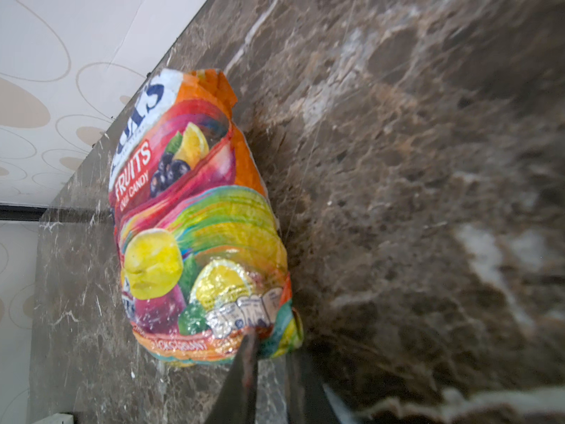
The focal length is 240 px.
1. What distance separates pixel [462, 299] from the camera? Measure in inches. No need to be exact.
Roughly 3 in.
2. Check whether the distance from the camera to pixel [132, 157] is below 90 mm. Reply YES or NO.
NO
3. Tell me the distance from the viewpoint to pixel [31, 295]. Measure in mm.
Looks like 568 mm.
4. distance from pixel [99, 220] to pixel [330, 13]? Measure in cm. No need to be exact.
Somewhere around 31 cm.
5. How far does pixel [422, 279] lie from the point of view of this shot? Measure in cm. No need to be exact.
8 cm.
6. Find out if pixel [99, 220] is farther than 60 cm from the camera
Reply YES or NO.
NO
